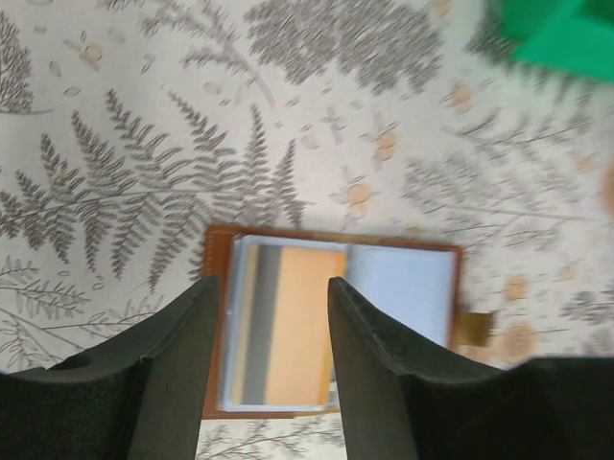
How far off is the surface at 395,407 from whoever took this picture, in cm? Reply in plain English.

The range from the camera to the surface at 395,407 is 6.8 cm.

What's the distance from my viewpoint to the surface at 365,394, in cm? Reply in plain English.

The surface at 365,394 appears at a camera distance of 9.1 cm.

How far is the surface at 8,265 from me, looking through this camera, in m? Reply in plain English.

The z-distance from the camera to the surface at 8,265 is 0.184 m.

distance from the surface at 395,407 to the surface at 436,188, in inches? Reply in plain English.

Measured point to point, the surface at 395,407 and the surface at 436,188 are 8.3 in apart.

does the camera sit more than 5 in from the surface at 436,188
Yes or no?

yes

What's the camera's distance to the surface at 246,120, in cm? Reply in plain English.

The surface at 246,120 sits 21.9 cm from the camera.

